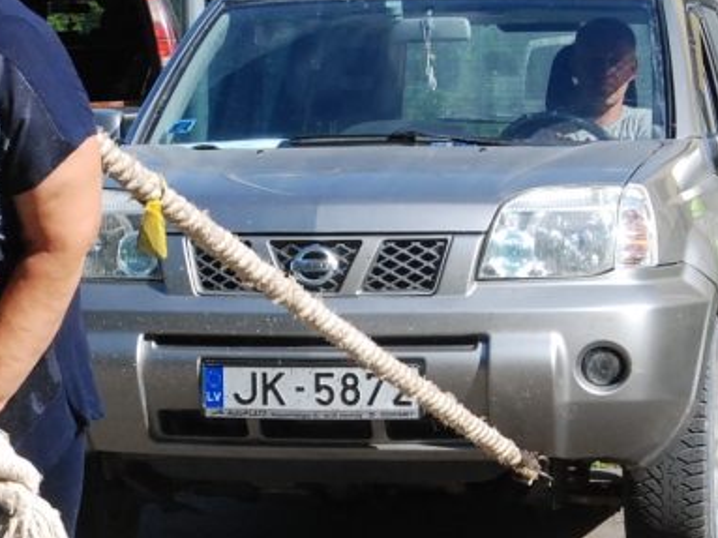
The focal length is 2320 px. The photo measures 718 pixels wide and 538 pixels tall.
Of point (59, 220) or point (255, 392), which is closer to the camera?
point (59, 220)

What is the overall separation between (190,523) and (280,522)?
0.34 m

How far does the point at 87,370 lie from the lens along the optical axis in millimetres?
4223

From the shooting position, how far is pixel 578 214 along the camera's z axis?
6.70 meters

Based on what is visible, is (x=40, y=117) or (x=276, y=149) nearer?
(x=40, y=117)

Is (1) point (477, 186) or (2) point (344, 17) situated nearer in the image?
(1) point (477, 186)

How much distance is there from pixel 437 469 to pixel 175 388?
0.78 meters

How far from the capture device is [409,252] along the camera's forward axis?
6608 millimetres

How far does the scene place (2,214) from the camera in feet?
12.7

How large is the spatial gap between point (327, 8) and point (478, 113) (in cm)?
78

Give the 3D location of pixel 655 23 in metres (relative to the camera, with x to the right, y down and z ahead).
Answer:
(0.98, -0.82, 7.89)

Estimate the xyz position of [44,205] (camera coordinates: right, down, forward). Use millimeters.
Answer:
(-519, -106, 3806)

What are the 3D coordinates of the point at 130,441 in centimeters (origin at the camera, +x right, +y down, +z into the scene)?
(-66, 50, 670)

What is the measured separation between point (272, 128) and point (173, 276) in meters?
1.04

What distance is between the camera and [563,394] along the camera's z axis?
6.54 metres

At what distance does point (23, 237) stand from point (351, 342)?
6.03ft

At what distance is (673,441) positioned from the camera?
6.84 meters

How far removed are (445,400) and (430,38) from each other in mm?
1952

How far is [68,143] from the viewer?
12.6ft

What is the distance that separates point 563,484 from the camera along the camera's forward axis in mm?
6934

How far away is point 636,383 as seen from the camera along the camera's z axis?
21.6 ft

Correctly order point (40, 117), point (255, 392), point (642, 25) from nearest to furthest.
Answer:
point (40, 117), point (255, 392), point (642, 25)

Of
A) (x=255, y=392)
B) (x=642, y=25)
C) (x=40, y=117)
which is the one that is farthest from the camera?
(x=642, y=25)
